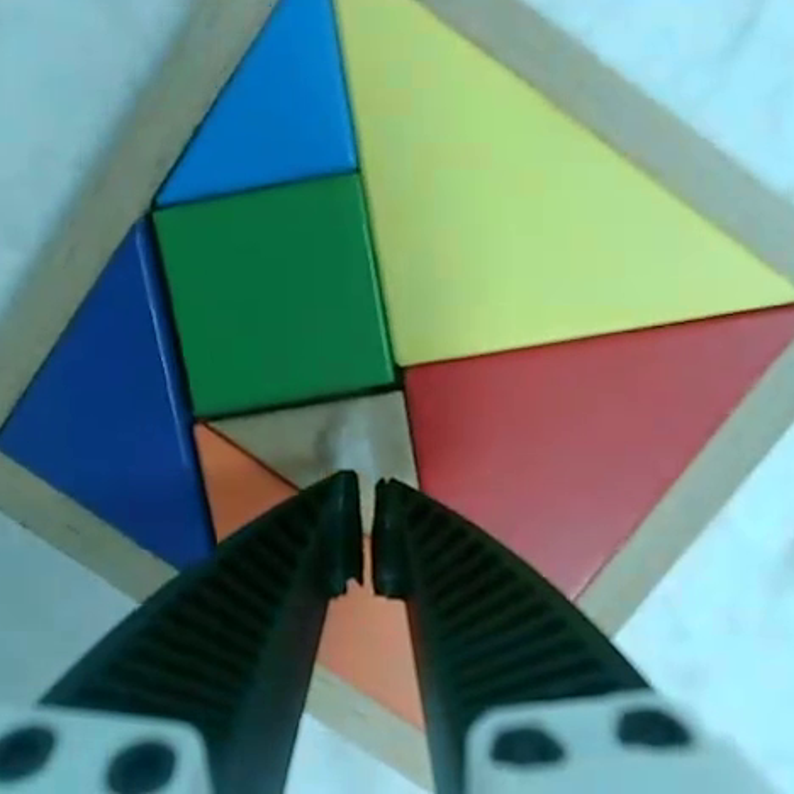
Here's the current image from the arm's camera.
How far into the scene is the small pale triangle at x=314, y=441, counting from the camera? Tell me briefly.
Estimated at 0.137 m.
0.06 m: is the green square at x=268, y=267 wider than that? Write 1 for yes and 0 for no.
0
What's the depth to the red triangle at x=552, y=445? Tell me briefly.
It's roughly 0.135 m from the lens.
